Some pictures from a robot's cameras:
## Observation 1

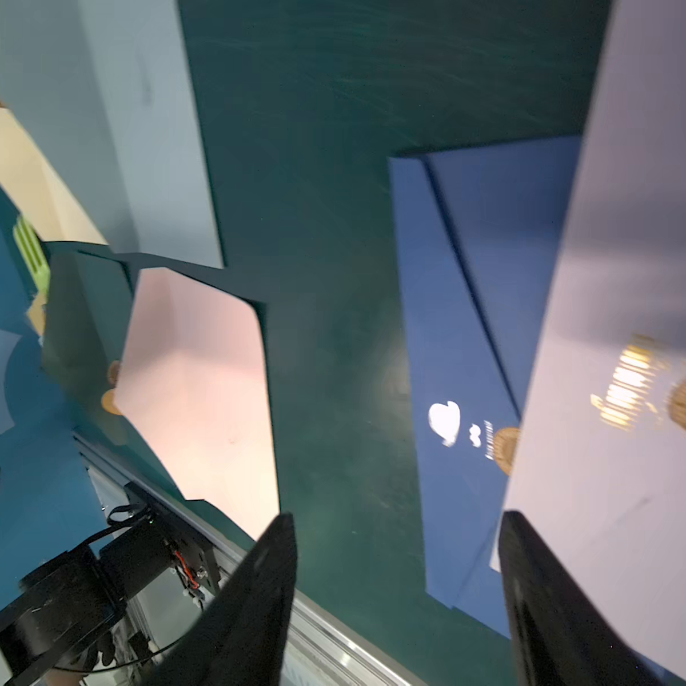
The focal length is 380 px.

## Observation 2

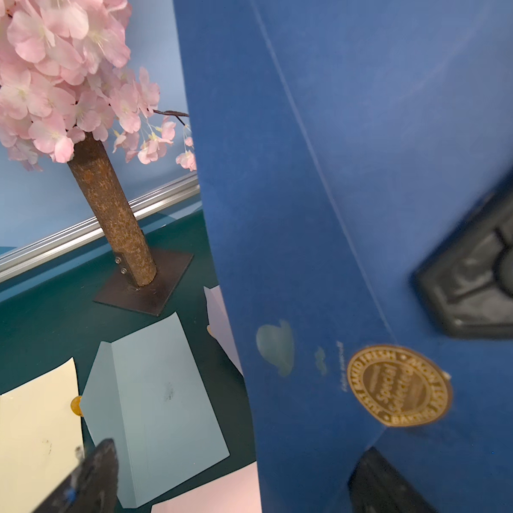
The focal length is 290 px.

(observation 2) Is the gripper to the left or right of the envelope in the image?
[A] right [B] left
A

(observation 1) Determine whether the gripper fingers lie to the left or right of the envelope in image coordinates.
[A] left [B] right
A

